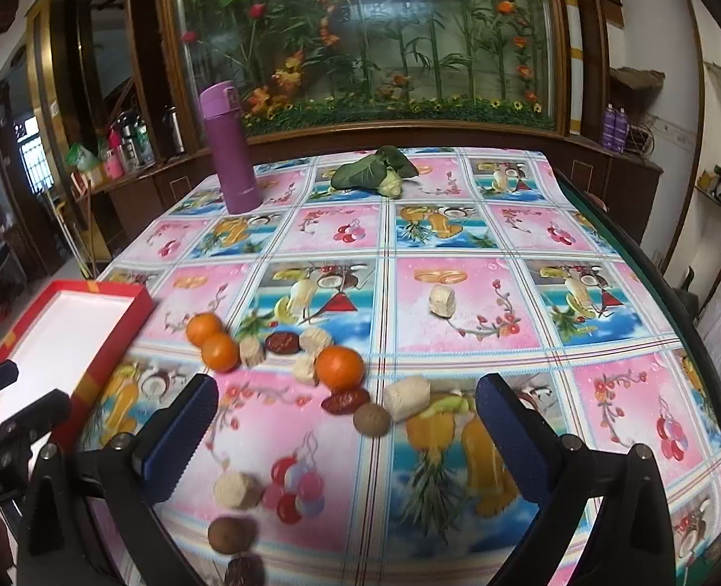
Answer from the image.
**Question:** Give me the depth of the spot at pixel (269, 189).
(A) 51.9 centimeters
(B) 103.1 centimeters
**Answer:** (A) 51.9 centimeters

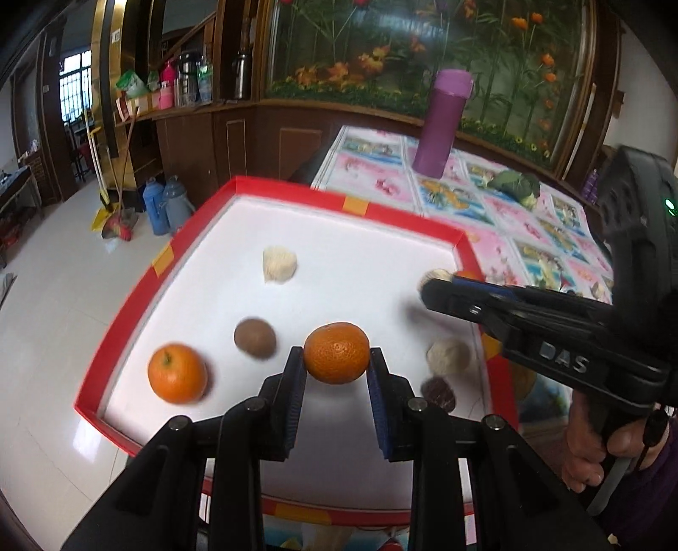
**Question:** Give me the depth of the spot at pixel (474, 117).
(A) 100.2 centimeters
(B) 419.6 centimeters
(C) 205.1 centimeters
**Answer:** (A) 100.2 centimeters

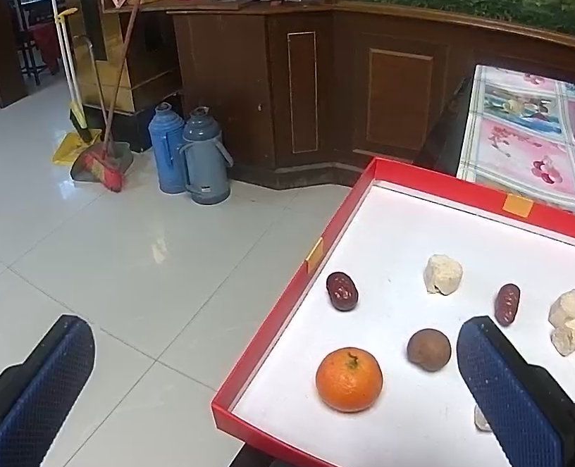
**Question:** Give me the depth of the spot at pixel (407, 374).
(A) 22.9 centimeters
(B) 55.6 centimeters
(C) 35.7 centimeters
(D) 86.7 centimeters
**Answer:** (A) 22.9 centimeters

